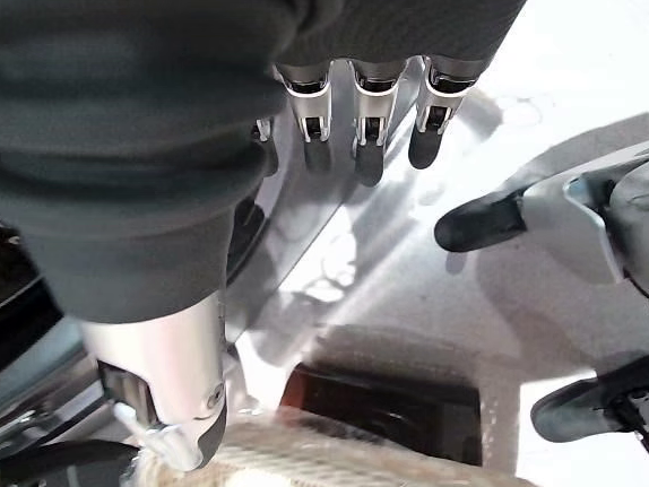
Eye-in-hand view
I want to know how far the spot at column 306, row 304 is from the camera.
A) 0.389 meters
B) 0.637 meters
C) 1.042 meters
B
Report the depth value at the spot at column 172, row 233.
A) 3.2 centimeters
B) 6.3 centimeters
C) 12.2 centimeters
B
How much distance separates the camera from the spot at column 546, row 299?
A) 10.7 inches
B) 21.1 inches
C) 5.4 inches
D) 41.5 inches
B
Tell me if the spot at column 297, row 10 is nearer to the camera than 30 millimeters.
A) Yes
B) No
B
